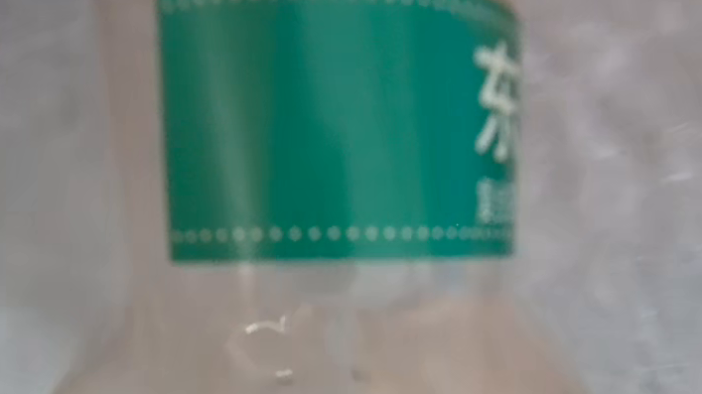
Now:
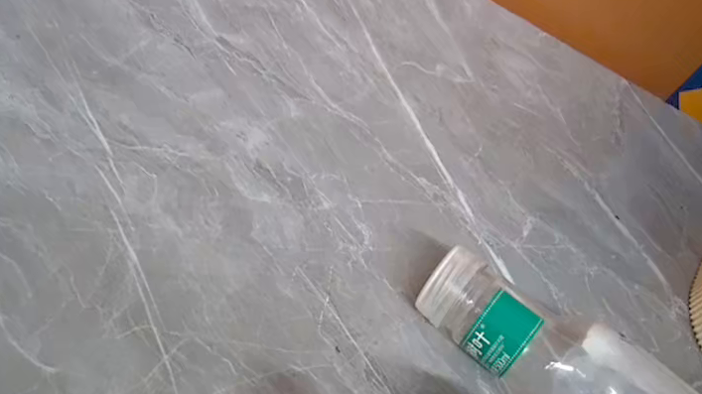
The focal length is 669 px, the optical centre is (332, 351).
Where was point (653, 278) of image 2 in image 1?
out of view
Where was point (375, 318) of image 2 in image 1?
out of view
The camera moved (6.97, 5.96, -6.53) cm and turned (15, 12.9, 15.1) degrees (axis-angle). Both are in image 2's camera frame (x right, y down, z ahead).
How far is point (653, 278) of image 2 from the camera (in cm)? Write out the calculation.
Same point in image 1: out of view, so can't triangulate
Depth by eye ~ 46.1 cm
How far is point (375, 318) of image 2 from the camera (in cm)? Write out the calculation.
Same point in image 1: out of view, so can't triangulate
Depth by eye ~ 36.0 cm
